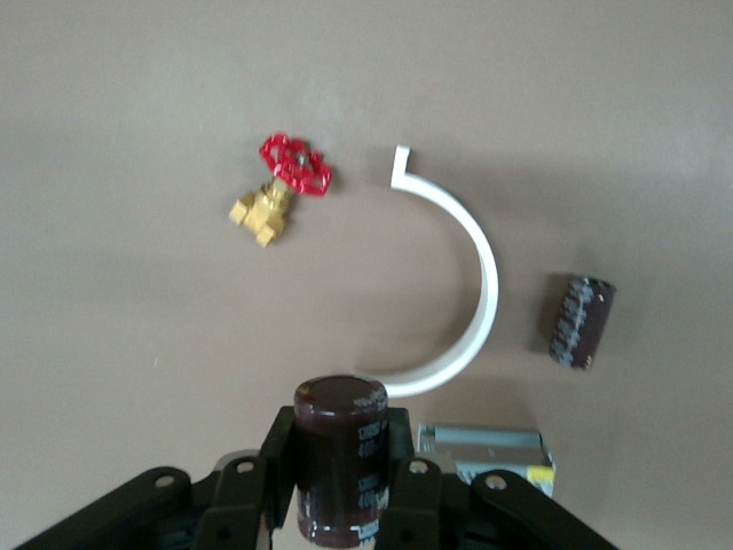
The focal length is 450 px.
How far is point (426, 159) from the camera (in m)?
0.308
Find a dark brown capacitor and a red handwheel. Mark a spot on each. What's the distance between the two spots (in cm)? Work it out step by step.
Dark brown capacitor: pixel (589, 297), depth ≈ 29.7 cm
Red handwheel: pixel (301, 166), depth ≈ 28.3 cm
Offset in the image plane ≈ 20.9 cm
Depth offset = 29.7 - 28.3 = 1.4 cm
Total distance = √(offset in the image plane² + depth offset²) = √(20.9² + 1.4²) = 20.9 cm
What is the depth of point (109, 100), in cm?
31.6
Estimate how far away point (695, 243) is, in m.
0.307
